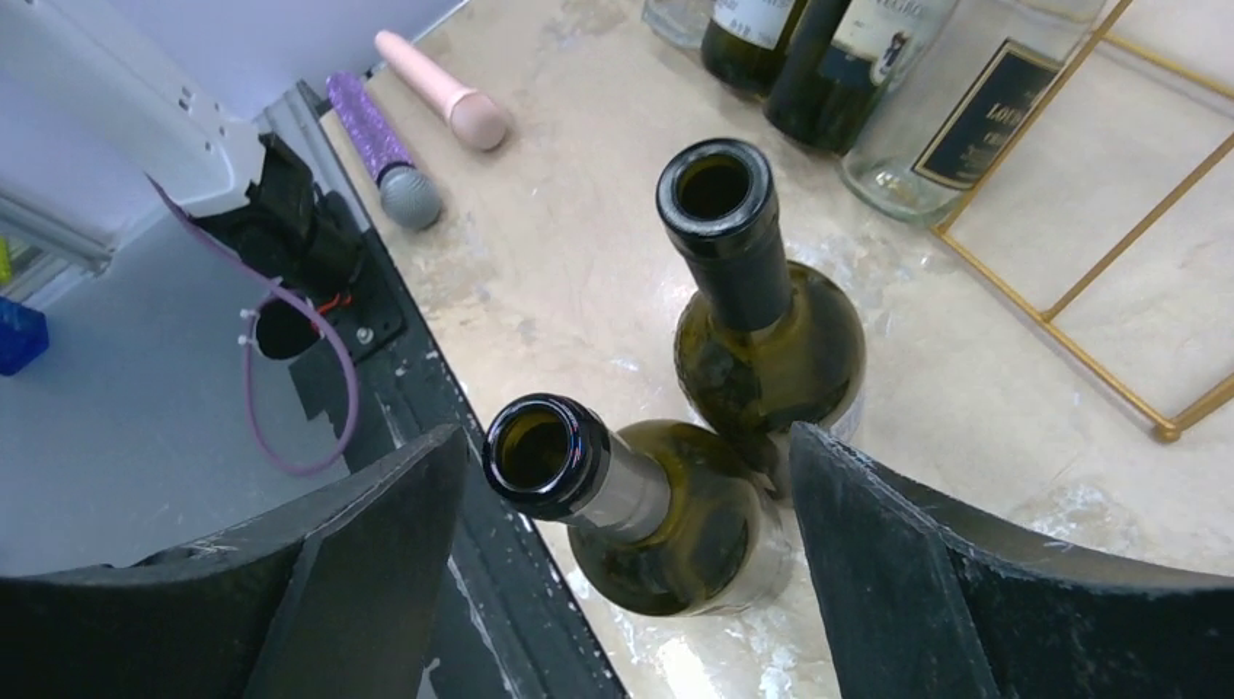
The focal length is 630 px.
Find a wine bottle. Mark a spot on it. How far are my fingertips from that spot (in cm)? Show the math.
Where the fingertips would meet: pixel (620, 470), depth ≈ 14.8 cm
Wine bottle: pixel (678, 545), depth ≈ 20.9 cm
Ahead = object depth - fingertip depth = 20.9 - 14.8 = 6.1 cm
Right of the fingertips ≈ 1.8 cm
Down from the fingertips ≈ 3.6 cm
Straight-line distance = sqrt(ahead^2 + right^2 + down^2) = sqrt(6.1^2 + 1.8^2 + 3.6^2) = 7.3 cm
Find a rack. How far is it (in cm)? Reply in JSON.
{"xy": [1167, 425], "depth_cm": 34.4}
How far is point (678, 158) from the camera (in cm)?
16.0
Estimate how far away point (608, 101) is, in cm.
57.3
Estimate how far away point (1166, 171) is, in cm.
40.0
